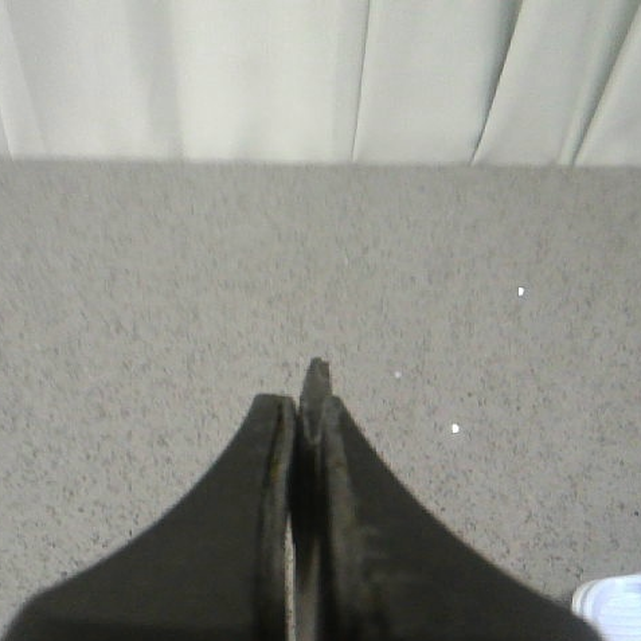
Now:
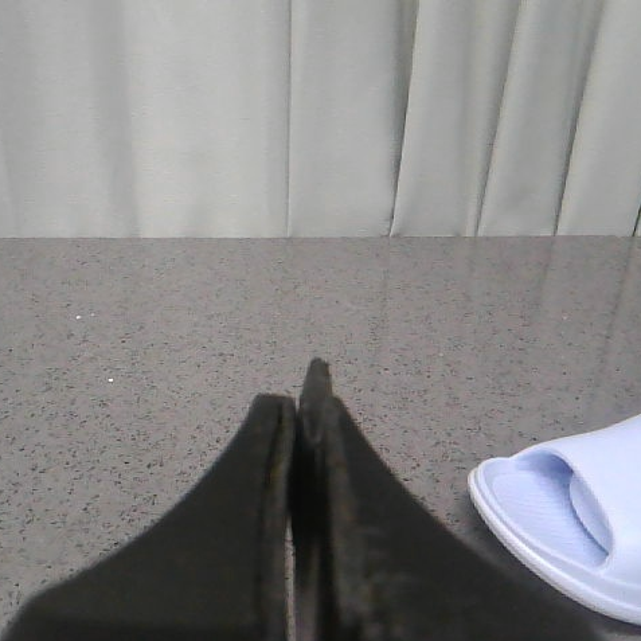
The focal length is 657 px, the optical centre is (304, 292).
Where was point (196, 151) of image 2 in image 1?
[251, 61]
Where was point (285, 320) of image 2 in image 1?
[356, 304]
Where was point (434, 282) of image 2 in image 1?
[525, 243]
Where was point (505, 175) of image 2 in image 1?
[624, 94]
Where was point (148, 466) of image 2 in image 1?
hidden
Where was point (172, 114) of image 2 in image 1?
[222, 17]
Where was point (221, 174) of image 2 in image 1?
[279, 88]
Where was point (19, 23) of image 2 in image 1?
out of view
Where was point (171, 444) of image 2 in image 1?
hidden
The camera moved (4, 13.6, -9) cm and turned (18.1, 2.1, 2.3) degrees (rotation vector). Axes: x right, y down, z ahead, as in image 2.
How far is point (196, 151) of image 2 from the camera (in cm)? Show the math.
In image 1: (251, 61)
Lens distortion: small
Without the rotation = (251, 61) rotated by (-18.1, -2.1, -2.3) degrees = (225, 280)
Shift in y = 280 - 151 = 129 px
Pixels from centre = 280 - 292 = -12 px
Depth = (focal length · move down - pixels from centre · move ahead) / shift = (657 · 13.6 - (-12) · (-9)) / 129 = (8935.2 - 108) / 129 = 8827.2 / 129 = 68.4 cm
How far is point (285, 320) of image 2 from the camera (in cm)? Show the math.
In image 1: (356, 304)
Lens distortion: small
Without the rotation = (356, 304) rotated by (-18.1, -2.1, -2.3) degrees = (339, 518)
Shift in y = 518 - 320 = 198 px
Pixels from centre = 518 - 292 = 226 px
Depth = (focal length · move down - pixels from centre · move ahead) / shift = (657 · 13.6 - 226 · (-9)) / 198 = (8935.2 - (-2034)) / 198 = 10969.2 / 198 = 55.4 cm
